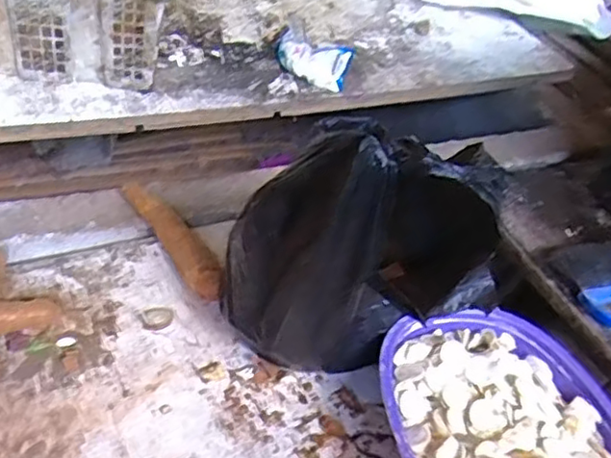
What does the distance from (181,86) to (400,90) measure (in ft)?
1.143

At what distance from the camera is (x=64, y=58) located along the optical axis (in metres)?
0.886

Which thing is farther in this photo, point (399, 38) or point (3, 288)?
point (399, 38)

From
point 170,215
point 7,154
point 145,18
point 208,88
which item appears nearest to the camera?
point 170,215

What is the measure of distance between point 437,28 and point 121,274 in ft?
2.685

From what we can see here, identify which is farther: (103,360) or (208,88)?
(208,88)

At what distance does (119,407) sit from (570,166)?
2.660 ft

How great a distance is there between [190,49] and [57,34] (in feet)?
0.827

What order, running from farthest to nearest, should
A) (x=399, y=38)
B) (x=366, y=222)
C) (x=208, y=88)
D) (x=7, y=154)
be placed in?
(x=7, y=154) > (x=399, y=38) > (x=208, y=88) > (x=366, y=222)

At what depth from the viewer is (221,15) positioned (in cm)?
116.3

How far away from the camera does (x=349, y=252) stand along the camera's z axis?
1.640 ft

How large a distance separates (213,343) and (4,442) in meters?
0.220

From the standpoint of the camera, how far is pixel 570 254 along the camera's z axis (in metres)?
0.814

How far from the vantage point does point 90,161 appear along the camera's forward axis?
1.681 meters

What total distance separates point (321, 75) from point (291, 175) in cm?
55.0

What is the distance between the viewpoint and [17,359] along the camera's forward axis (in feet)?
2.033

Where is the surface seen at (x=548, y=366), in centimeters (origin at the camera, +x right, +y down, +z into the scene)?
(24.4, 13.8, 67.6)

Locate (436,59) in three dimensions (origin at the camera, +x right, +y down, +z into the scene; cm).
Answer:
(22.8, -29.8, 117.1)

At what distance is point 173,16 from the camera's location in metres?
1.124

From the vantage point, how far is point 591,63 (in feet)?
5.585

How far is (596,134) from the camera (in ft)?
3.488

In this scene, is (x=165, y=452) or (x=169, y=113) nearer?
(x=165, y=452)

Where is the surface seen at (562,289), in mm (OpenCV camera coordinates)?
(309, 73, 815)
